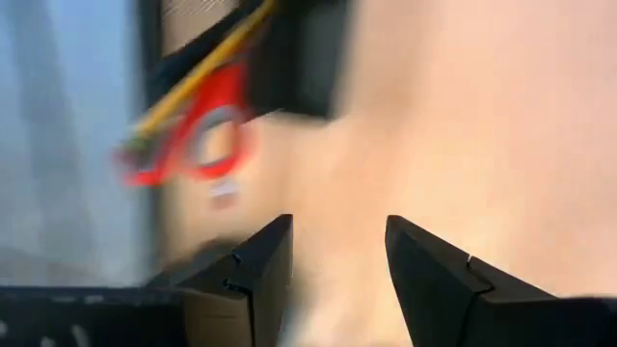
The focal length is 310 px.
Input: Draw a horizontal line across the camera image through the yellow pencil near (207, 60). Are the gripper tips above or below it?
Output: Below.
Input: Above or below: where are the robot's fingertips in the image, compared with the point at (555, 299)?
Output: Above.
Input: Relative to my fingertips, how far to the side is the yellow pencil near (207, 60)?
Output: Left by 7.4 cm.
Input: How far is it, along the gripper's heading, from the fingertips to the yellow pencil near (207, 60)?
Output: 10.5 cm.
